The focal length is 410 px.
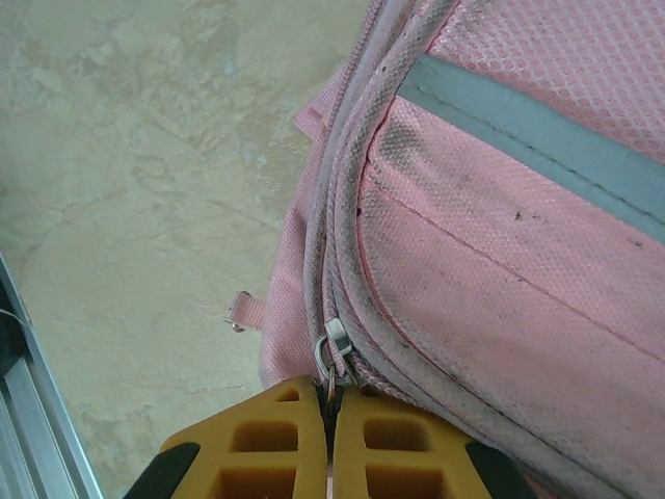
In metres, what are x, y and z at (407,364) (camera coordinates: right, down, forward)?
(0.014, 0.020, 0.071)

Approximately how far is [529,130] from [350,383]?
0.060 metres

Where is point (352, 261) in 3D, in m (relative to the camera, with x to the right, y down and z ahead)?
(0.004, 0.003, 0.081)

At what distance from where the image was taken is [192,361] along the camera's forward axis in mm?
212

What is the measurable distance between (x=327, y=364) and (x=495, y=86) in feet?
0.211

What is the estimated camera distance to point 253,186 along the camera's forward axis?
214 mm

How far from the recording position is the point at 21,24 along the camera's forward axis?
337mm

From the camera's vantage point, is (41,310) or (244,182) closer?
(244,182)

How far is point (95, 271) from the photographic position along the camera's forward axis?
0.253 metres

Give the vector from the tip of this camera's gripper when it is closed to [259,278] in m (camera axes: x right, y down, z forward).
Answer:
(-0.036, -0.018, 0.110)

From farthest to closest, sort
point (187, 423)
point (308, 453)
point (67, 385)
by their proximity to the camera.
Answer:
point (67, 385)
point (187, 423)
point (308, 453)

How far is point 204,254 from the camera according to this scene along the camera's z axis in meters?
0.220

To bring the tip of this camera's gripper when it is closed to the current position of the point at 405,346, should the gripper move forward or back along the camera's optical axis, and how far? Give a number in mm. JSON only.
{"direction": "back", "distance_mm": 20}

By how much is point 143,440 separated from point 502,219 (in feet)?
0.722

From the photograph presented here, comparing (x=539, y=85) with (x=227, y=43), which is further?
(x=227, y=43)

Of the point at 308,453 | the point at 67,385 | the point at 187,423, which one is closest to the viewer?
the point at 308,453

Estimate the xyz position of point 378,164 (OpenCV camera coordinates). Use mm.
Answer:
(10, -17, 87)

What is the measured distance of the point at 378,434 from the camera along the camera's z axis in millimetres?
72

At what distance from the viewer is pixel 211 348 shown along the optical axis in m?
0.209

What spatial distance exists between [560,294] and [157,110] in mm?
251

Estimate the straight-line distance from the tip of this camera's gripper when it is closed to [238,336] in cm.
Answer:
11.9

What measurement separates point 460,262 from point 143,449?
211 mm

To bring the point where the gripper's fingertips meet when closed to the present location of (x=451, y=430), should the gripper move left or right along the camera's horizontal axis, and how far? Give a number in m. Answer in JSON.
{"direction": "right", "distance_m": 0.019}

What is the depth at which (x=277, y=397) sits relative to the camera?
0.259 ft

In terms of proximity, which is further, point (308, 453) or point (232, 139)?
point (232, 139)

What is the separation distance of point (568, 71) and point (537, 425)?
64 mm

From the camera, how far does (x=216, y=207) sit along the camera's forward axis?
0.728 feet
